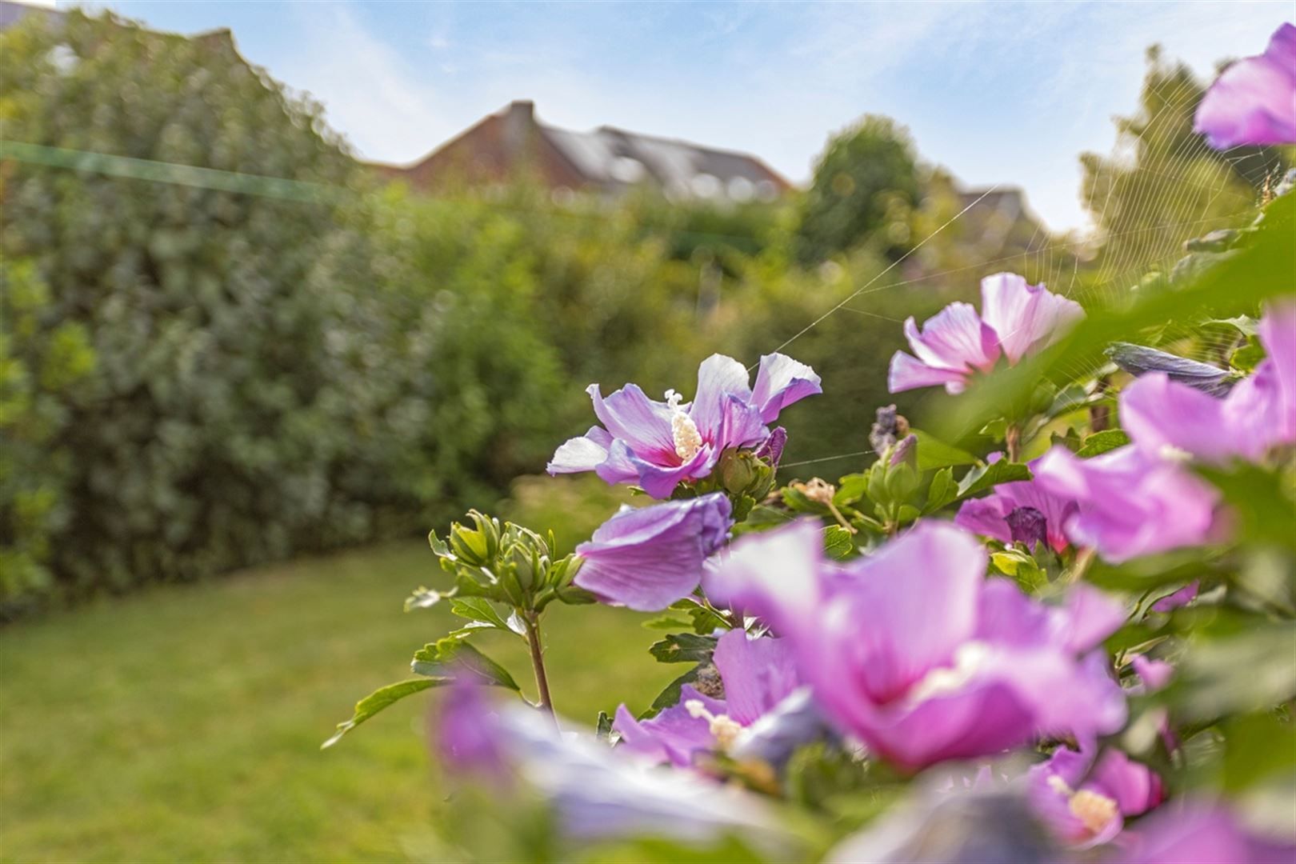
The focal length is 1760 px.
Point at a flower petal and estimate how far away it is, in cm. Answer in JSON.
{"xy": [914, 606], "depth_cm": 39.8}
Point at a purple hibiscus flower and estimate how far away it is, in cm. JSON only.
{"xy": [926, 642], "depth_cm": 39.9}
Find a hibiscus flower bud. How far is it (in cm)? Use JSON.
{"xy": [654, 552], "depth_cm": 50.4}
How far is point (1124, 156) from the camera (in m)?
0.713
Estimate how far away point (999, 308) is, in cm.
63.7
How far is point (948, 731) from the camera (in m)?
0.389
